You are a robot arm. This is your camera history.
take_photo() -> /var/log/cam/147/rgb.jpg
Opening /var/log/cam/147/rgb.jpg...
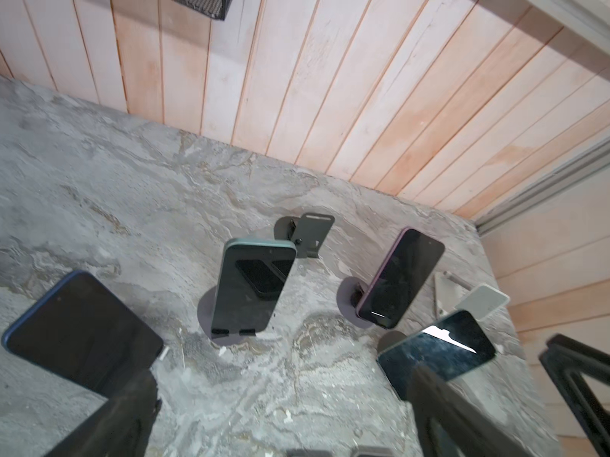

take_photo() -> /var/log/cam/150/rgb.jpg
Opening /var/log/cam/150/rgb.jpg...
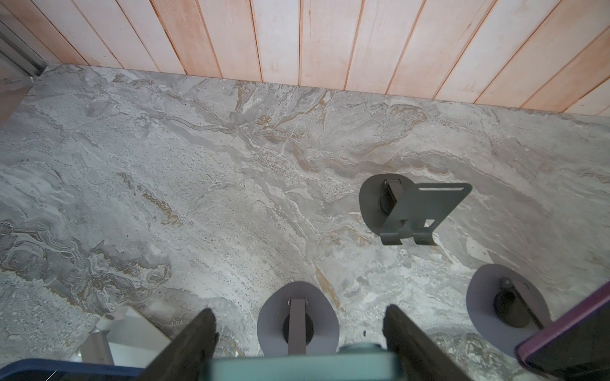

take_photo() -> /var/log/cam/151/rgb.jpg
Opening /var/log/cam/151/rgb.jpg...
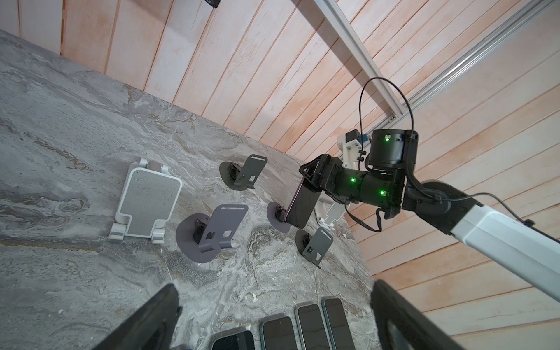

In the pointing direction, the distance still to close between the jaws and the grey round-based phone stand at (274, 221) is 13.7in.
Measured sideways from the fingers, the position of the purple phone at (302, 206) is 2.9in to the right.
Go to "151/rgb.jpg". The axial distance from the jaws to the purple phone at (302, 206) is 13.3in.
